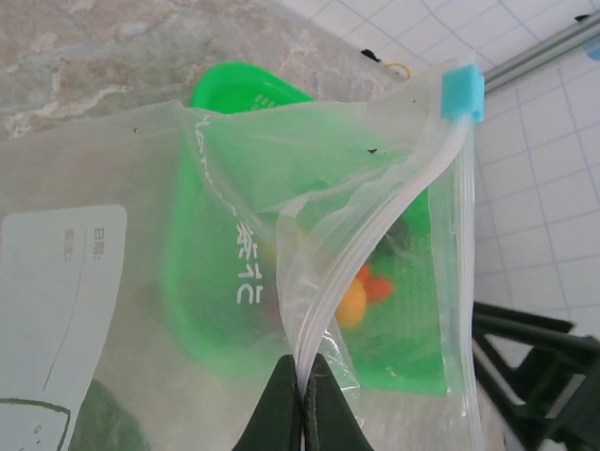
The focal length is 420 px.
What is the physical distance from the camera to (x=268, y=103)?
1.309 feet

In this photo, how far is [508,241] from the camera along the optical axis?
0.775 metres

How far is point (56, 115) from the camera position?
347mm

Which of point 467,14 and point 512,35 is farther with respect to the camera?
point 512,35

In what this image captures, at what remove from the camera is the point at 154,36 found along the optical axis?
0.435 m

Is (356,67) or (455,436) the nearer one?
(455,436)

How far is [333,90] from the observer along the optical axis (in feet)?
2.019

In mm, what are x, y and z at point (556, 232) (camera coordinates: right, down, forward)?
(443, 12, 716)

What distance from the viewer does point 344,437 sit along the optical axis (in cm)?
6.0

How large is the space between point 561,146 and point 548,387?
0.653 meters

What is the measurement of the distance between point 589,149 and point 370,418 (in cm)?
57.5

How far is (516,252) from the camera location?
2.495 ft

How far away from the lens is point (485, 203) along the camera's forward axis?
0.818 m

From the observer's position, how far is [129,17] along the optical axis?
42.0 centimetres

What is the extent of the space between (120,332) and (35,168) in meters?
0.150

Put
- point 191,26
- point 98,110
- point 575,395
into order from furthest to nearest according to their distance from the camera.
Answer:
point 191,26
point 98,110
point 575,395

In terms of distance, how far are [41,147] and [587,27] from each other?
2.696 ft

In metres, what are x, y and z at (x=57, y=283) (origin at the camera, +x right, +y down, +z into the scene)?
(-0.193, 0.046, 0.326)

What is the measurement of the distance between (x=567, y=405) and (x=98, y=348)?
326 millimetres

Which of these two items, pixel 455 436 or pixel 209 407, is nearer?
pixel 209 407

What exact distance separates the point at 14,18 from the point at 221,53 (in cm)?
20.7

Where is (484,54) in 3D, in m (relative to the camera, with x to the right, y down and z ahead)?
(0.340, -0.313, 0.768)

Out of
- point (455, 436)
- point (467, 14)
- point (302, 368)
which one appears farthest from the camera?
point (467, 14)
